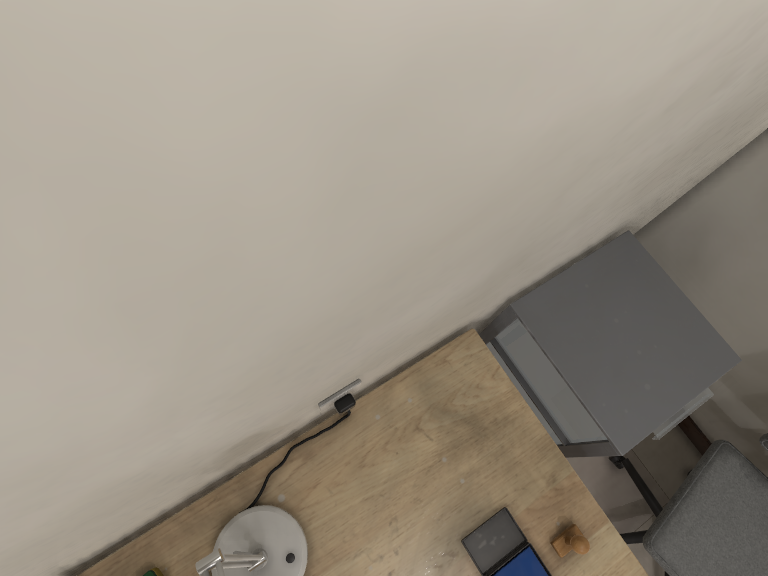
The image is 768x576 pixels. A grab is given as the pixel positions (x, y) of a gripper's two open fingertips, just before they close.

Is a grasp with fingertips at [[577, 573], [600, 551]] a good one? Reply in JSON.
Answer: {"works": false, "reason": "misses"}

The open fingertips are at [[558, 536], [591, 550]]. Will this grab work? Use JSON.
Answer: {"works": true}

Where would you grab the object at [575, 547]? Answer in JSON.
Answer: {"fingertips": [[573, 558], [577, 528]]}

